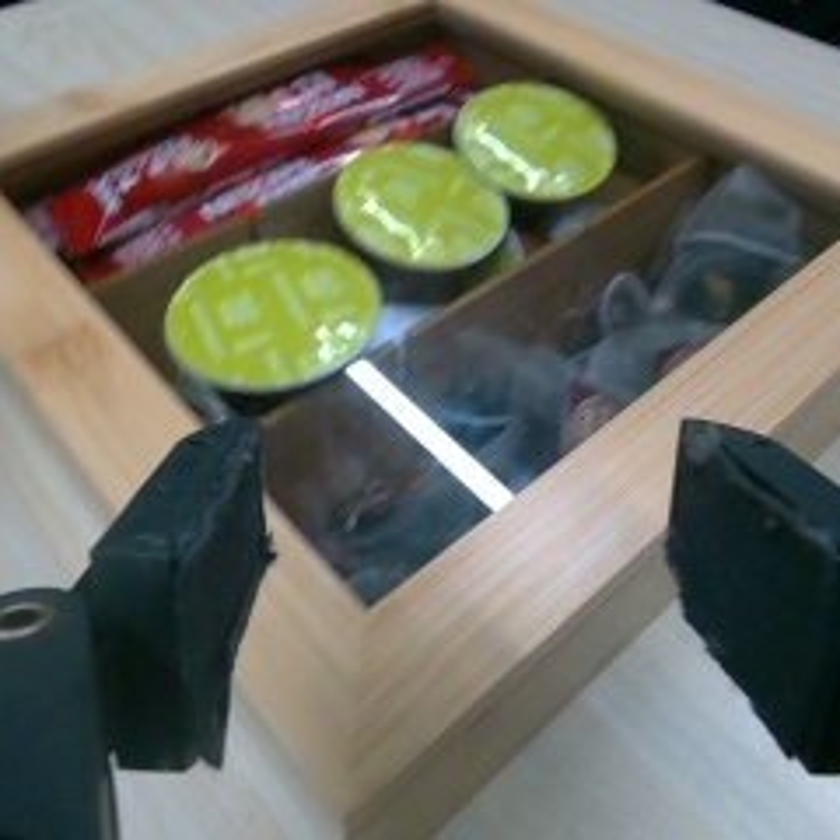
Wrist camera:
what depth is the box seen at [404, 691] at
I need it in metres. Roughly 0.122 metres.
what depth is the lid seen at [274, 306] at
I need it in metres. Roughly 0.188 metres.
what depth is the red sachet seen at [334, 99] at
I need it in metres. Roughly 0.255 metres.
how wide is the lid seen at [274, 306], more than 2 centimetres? yes
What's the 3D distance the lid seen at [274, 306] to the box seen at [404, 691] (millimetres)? Estimated: 102 millimetres.
